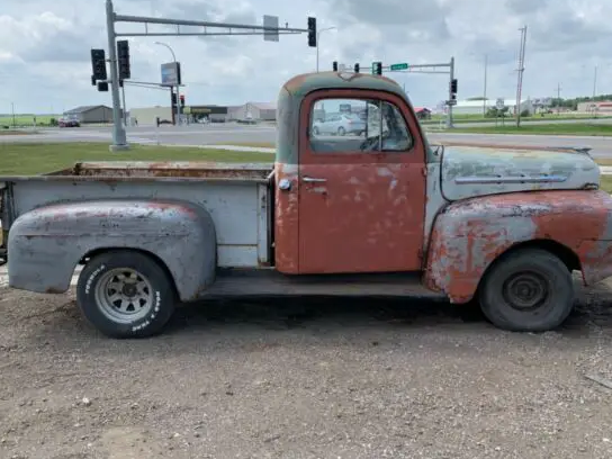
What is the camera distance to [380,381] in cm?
422

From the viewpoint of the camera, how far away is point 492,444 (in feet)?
11.4

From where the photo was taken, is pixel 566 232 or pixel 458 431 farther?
pixel 566 232

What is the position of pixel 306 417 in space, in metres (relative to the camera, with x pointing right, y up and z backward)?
(0.00, -1.11, -3.76)

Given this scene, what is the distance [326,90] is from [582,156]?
7.32ft

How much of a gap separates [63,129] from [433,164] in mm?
71418

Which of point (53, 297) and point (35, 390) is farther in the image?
point (53, 297)

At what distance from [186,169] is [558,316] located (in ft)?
12.2

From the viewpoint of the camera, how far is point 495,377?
428 centimetres

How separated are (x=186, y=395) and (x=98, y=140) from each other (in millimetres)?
37684

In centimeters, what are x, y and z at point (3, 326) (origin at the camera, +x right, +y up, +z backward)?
(-257, -83, -541)

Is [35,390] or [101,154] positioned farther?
[101,154]

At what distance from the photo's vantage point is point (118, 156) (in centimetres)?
2283

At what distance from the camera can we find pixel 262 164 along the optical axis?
6524 millimetres

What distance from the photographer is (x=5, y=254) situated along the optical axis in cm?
532

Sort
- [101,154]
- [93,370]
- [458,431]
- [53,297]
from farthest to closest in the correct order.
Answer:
[101,154], [53,297], [93,370], [458,431]

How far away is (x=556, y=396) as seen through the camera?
4.01 m

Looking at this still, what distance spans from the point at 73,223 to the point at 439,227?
283cm

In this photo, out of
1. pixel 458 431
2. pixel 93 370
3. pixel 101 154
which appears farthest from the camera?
pixel 101 154

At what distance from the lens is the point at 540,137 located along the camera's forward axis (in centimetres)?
3588

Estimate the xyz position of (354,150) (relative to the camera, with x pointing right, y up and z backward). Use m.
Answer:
(0.39, 0.63, -5.02)

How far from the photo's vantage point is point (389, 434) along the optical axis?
140 inches

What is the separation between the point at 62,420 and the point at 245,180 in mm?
2231
